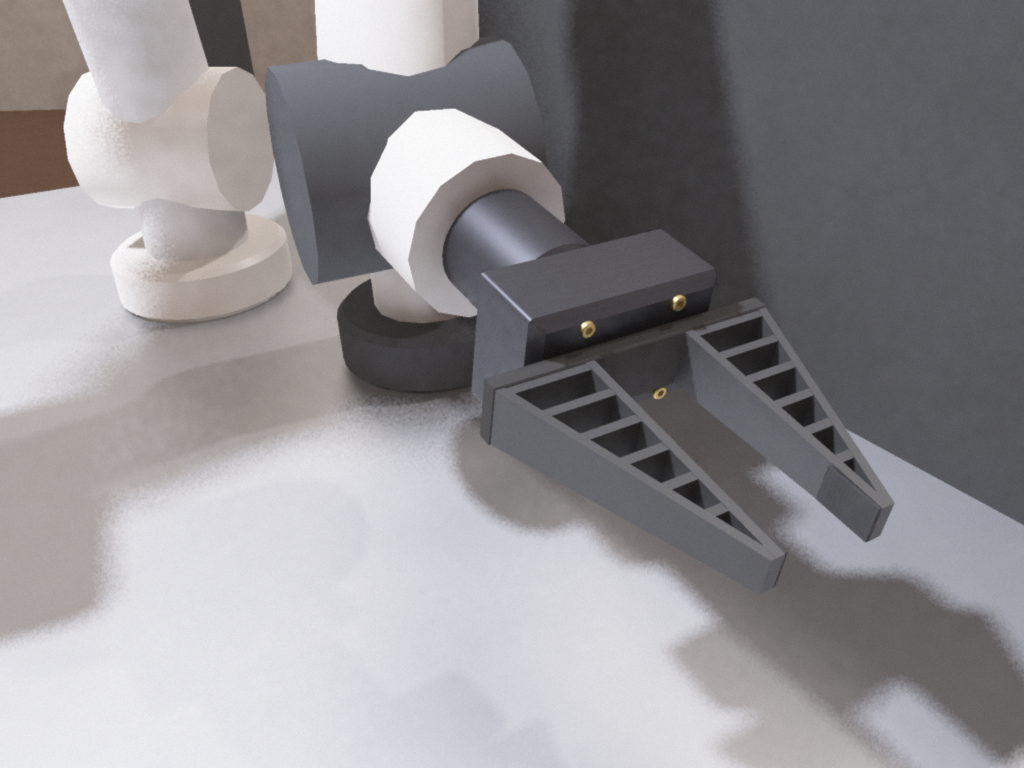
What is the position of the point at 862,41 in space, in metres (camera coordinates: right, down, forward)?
(0.150, -0.147, 0.423)

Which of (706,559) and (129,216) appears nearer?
(706,559)

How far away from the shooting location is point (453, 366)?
54.9 centimetres

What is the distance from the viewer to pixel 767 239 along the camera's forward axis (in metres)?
0.509

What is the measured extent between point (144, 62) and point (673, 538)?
1.576 ft

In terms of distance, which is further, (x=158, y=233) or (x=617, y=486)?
(x=158, y=233)

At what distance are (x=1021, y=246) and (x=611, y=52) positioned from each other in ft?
0.869

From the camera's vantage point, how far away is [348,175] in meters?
0.356

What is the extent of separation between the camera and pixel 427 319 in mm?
558

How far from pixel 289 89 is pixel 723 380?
18.9 cm

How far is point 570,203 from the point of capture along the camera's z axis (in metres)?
0.652

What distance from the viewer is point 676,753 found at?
33.9cm

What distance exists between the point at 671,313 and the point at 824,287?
0.213m

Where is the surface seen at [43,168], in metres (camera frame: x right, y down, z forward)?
(-1.693, -0.779, 3.566)

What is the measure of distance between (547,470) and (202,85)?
44.3 cm

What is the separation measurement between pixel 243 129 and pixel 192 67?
0.165ft

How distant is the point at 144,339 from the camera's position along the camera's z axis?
0.639 metres

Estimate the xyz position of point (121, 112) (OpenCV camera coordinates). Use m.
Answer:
(-0.240, -0.167, 0.606)

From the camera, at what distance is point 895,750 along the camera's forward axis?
0.336 m

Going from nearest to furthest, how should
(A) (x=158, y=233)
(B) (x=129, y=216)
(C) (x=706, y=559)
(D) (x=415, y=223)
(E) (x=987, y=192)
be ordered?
1. (C) (x=706, y=559)
2. (D) (x=415, y=223)
3. (E) (x=987, y=192)
4. (A) (x=158, y=233)
5. (B) (x=129, y=216)

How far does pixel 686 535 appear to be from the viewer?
0.813 ft

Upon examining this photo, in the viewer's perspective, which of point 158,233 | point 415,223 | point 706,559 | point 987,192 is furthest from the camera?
point 158,233

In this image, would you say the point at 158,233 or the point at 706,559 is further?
the point at 158,233
